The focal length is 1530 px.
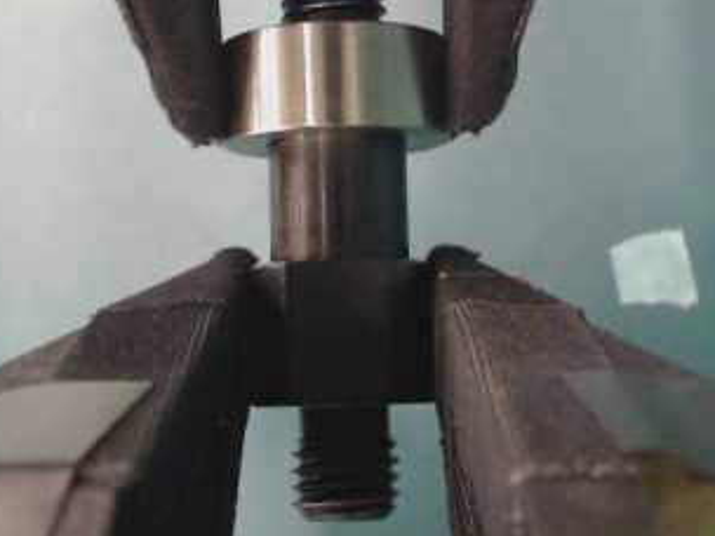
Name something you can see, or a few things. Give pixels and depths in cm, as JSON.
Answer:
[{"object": "shaft", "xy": [339, 224], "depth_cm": 15.6}]

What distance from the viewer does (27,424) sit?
0.090 meters

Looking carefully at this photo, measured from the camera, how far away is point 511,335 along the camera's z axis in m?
0.117

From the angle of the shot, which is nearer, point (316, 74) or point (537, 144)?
point (316, 74)

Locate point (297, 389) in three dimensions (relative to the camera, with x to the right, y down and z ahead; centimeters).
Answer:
(-0.6, 1.2, 15.4)

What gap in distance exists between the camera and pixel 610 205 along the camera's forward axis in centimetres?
22.8

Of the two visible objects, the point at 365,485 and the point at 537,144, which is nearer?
the point at 365,485

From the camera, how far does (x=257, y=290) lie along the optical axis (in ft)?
0.509

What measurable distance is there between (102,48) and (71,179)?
26 mm

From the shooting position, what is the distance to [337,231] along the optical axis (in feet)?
0.513

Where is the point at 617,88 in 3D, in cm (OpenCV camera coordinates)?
(4.1, -2.8, 23.8)

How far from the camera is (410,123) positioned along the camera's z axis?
6.24 inches

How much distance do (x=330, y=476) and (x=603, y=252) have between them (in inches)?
3.26

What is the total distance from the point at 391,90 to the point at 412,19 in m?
0.097

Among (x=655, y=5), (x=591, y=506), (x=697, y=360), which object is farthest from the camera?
(x=655, y=5)

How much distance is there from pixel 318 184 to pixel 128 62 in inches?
4.41

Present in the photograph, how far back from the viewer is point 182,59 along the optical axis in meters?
0.158

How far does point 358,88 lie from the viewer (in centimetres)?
15.7
